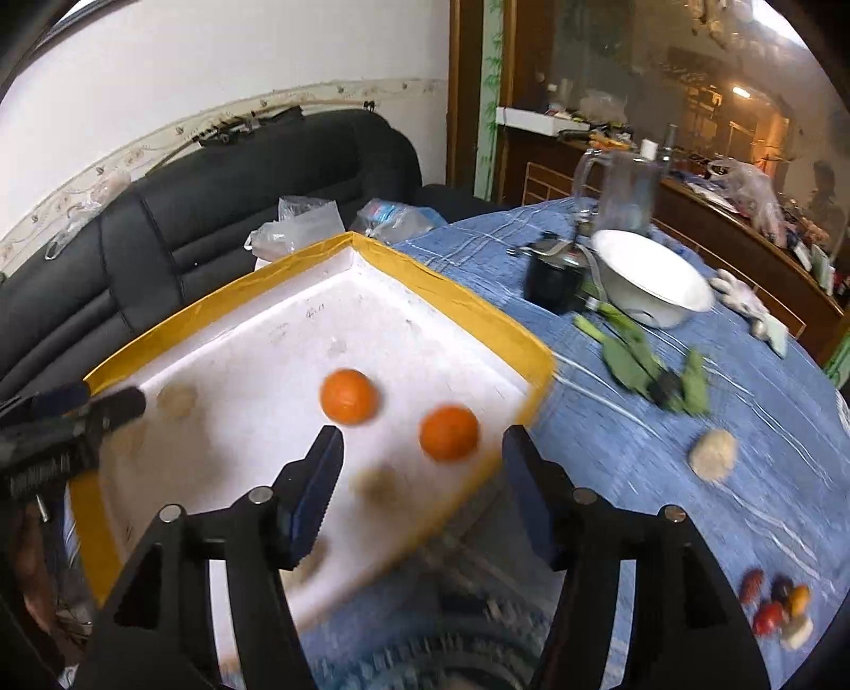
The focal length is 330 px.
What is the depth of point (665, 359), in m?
0.247
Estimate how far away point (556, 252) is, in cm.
26.0
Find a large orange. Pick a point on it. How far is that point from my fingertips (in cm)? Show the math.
Where the fingertips would meet: at (423, 440), depth ~ 12.9 cm
Large orange: at (349, 396), depth ~ 18.9 cm
Ahead = object depth - fingertip depth = 18.9 - 12.9 = 6.0 cm
Right of the fingertips ~ -4.3 cm
Down from the fingertips ~ -0.9 cm
Distance = sqrt(ahead**2 + right**2 + down**2) = sqrt(6.0**2 + (-4.3)**2 + (-0.9)**2) = 7.4 cm
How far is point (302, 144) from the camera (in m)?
0.778
